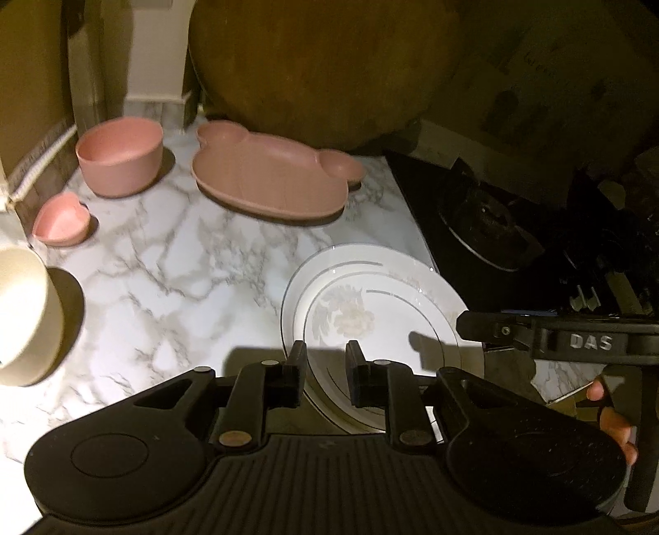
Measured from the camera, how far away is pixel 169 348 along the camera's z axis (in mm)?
217

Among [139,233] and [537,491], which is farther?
[139,233]

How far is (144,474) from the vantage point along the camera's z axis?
0.138 ft

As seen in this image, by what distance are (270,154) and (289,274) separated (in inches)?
8.07

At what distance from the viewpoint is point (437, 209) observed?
46.4 cm

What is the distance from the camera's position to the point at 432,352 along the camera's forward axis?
0.28 metres

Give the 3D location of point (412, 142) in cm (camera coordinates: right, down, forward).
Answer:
(19.3, -29.2, 62.3)

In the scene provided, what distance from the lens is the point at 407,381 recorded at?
0.288 ft

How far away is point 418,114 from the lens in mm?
428

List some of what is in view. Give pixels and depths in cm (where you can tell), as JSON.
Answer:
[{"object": "small pink dish", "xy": [62, 222], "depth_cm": 24.5}, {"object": "pink bowl", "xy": [120, 161]}, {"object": "big round wooden board", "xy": [321, 70], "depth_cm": 35.9}, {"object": "cream bowl", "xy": [25, 313]}, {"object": "pink eared tray", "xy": [268, 181], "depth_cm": 38.2}, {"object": "black hob", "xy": [453, 255], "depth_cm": 40.1}]

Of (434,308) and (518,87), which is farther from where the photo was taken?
(518,87)

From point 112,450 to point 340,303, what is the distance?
242 millimetres

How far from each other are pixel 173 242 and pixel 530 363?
45.6 cm

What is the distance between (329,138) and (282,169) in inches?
4.10

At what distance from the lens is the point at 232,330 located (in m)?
0.24

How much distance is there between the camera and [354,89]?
388mm

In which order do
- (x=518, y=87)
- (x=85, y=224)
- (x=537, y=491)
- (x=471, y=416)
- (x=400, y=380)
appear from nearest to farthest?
(x=537, y=491), (x=471, y=416), (x=400, y=380), (x=85, y=224), (x=518, y=87)

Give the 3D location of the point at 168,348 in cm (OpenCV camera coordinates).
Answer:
(-12.4, 5.9, 21.7)
